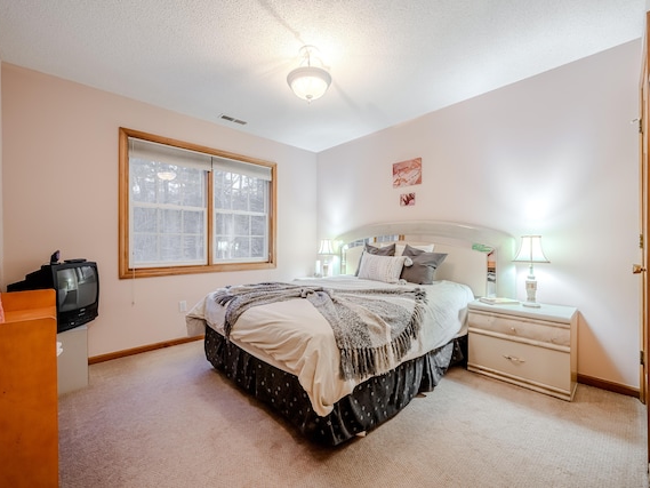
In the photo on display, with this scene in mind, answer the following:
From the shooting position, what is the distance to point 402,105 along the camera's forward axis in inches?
129

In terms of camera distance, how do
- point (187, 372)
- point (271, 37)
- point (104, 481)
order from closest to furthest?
point (104, 481) < point (271, 37) < point (187, 372)

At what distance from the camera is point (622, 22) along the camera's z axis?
2120mm

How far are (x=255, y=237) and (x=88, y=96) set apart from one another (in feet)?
7.76

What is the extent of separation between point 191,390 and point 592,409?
2.87 m

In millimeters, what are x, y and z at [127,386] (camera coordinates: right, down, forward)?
(-1583, 1140, 2313)

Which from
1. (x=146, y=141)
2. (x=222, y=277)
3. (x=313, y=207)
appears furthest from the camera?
(x=313, y=207)

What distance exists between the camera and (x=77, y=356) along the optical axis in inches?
88.5

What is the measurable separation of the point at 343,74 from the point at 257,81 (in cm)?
79

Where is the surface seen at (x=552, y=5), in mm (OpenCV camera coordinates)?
(1444, -1523, 1953)

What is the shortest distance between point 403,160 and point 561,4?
6.44 feet

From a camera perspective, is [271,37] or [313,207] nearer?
[271,37]

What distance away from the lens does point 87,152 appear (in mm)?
2774

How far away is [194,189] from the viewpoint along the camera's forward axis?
362cm

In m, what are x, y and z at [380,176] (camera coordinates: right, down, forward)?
(0.74, -0.91, 4.04)

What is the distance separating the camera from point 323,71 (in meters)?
2.21

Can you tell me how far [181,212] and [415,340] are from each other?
9.70 feet

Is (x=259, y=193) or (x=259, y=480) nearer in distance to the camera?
(x=259, y=480)

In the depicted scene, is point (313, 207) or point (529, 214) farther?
point (313, 207)

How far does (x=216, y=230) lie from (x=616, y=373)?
4108 millimetres

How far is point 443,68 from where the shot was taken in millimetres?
2602

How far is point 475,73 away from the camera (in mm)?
2705

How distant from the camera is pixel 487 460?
1.59 m
